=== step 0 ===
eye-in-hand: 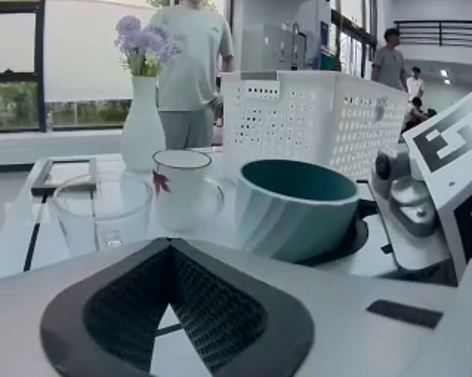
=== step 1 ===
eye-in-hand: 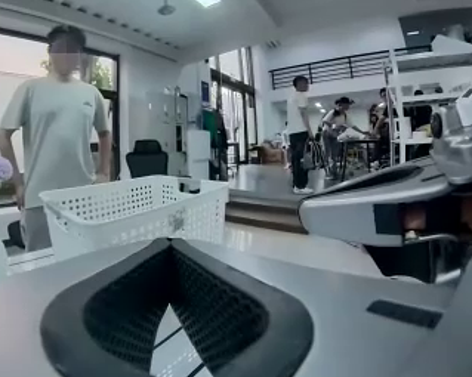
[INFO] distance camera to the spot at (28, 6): 46.4 inches
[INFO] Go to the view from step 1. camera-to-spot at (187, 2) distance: 83.3 inches
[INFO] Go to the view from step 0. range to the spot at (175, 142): 51.3 inches
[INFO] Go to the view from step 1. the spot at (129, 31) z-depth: 97.8 inches
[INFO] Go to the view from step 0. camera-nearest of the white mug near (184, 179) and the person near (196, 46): the white mug
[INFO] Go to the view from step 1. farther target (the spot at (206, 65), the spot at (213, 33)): the spot at (206, 65)
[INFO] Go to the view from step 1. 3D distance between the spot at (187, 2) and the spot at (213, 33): 40.3 inches
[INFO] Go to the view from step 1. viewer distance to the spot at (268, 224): 122.7 inches
